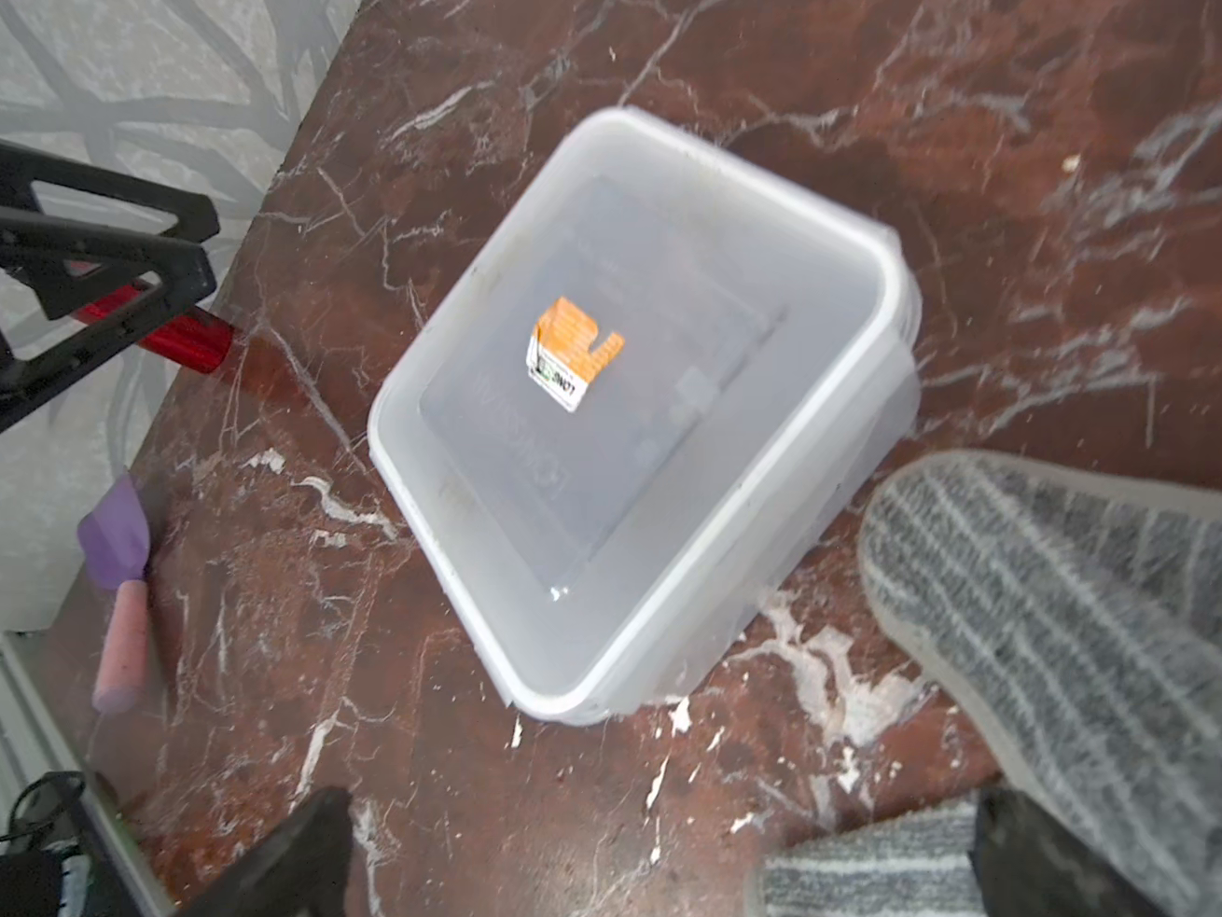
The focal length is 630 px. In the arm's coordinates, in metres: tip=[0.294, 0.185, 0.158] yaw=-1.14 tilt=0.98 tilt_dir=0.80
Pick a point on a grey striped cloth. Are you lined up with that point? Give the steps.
Grey striped cloth: at (1196, 657)
Going straight down, the gripper lands at: (869, 788)
Offset right in the picture ≈ 0.091 m
Offset up in the picture ≈ 0.031 m
Picture right, in the arm's axes = (cos(yaw), sin(yaw)) = (cos(-1.14), sin(-1.14)) = (0.418, -0.909)
Picture up, in the arm's axes = (-sin(yaw), cos(yaw)) = (0.909, 0.418)
Move = offset right × picture right + offset up × picture up = 0.091 × (0.418, -0.909) + 0.031 × (0.909, 0.418) = (0.066, -0.070) m
New position = tip + move = (0.294, 0.185) + (0.066, -0.070) = (0.360, 0.115) m
Length of the move = √(0.066² + (-0.070)²) = 0.096 m
Lined up (within 0.02 m)? 0.096 ≥ 0.02, so no
